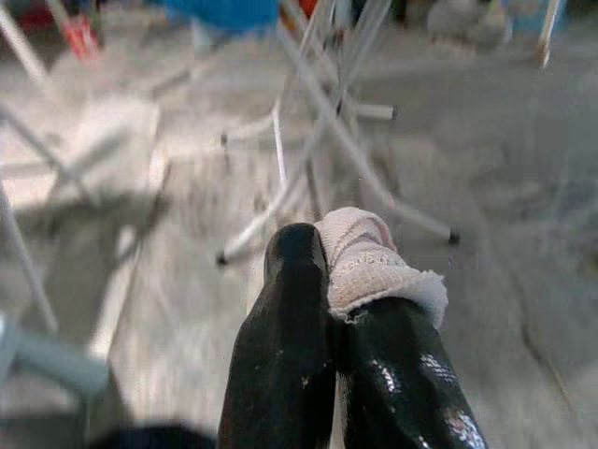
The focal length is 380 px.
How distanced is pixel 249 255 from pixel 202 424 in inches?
15.45

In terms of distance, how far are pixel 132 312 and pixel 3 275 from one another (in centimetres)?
39.2

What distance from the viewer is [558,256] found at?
897 mm

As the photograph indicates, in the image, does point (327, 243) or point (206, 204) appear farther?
point (206, 204)

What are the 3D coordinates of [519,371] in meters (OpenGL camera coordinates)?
(0.434, -0.294, -0.753)

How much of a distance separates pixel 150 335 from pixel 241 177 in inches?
20.52

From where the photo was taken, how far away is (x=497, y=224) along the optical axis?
0.962 meters

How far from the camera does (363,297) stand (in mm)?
64

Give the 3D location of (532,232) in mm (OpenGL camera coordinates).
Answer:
(574, -20, -942)

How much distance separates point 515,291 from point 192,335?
2.423 ft

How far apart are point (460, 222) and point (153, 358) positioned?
2.648ft

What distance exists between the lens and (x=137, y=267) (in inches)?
38.47

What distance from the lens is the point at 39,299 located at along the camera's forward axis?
848 mm

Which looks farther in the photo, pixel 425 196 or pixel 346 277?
pixel 425 196

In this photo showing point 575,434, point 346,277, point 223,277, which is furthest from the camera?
point 223,277

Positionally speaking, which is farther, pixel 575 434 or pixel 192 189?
pixel 192 189

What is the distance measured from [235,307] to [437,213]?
56.9 centimetres

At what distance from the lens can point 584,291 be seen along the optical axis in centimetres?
84.5

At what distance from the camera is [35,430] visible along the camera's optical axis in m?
0.768

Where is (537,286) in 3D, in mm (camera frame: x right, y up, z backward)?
(535, -141, -857)

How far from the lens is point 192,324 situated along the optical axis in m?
0.872

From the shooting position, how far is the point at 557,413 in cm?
69.8

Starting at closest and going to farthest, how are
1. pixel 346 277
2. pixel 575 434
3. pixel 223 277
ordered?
pixel 346 277 < pixel 575 434 < pixel 223 277
